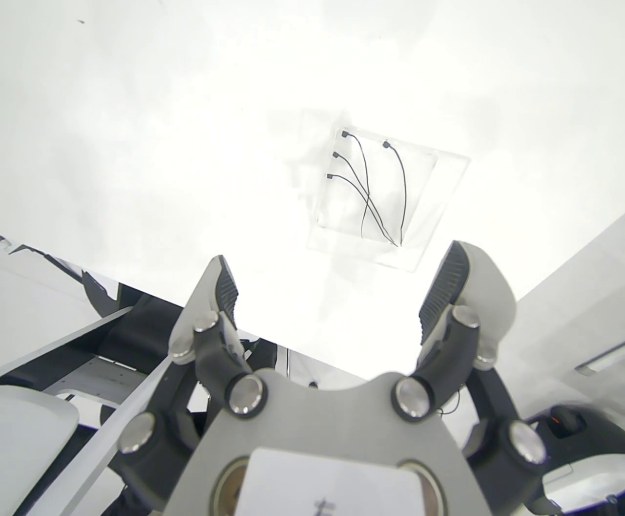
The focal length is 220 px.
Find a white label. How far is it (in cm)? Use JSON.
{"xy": [283, 483], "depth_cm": 4.3}
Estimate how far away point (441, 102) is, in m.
0.16
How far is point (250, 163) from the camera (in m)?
0.19
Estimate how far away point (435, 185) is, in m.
0.19
